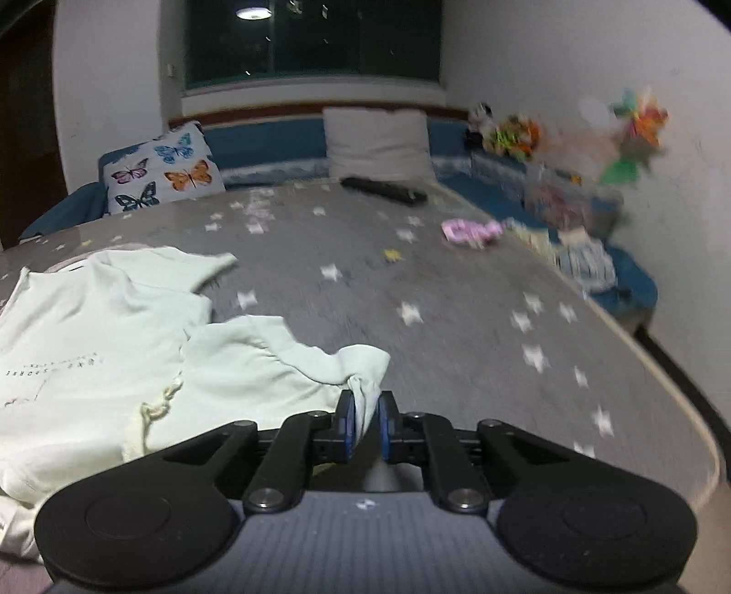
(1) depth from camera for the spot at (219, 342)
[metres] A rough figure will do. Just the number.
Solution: 0.19
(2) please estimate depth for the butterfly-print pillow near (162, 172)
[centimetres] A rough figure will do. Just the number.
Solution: 134
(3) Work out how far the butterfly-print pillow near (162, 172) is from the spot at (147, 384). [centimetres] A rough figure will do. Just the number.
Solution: 164
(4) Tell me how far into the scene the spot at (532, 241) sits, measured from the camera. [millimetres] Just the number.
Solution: 1076
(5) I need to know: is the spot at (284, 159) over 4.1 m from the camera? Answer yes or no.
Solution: No
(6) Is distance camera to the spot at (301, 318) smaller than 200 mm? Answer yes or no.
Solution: No
